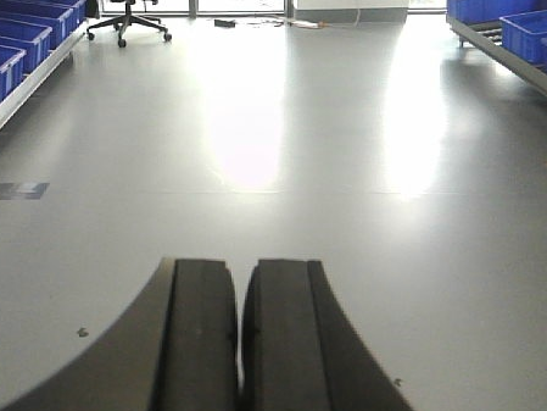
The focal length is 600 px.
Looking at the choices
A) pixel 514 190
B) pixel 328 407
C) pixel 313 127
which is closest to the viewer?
pixel 328 407

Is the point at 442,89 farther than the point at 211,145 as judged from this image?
Yes

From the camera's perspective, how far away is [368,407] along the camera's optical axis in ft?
0.266

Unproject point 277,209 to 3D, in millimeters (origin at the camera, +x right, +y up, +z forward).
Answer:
(12, -12, 2104)

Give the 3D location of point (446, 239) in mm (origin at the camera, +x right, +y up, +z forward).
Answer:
(536, -104, 1951)

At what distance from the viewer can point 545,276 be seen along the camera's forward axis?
5.846 feet

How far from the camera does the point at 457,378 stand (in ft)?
4.634

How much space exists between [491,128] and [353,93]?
0.760 meters

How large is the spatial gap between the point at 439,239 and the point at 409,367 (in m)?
0.613

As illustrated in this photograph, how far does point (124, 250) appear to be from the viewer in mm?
1836

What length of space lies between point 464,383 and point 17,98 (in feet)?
6.989

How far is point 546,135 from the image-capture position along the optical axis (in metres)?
2.731

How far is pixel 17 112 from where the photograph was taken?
2940mm

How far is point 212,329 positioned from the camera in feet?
0.317

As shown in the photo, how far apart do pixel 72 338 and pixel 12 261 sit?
43.6 centimetres

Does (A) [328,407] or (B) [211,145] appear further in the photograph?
(B) [211,145]

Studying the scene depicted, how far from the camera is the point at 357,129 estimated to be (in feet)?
9.126

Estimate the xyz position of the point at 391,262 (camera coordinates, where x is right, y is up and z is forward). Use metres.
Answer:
(0.345, -0.167, 1.829)

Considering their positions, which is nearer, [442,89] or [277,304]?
[277,304]

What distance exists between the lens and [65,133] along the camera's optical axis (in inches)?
106.09

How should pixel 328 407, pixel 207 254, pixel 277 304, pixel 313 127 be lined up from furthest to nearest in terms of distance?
pixel 313 127 > pixel 207 254 > pixel 277 304 > pixel 328 407

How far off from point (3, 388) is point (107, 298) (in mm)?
371

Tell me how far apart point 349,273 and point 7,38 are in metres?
1.987
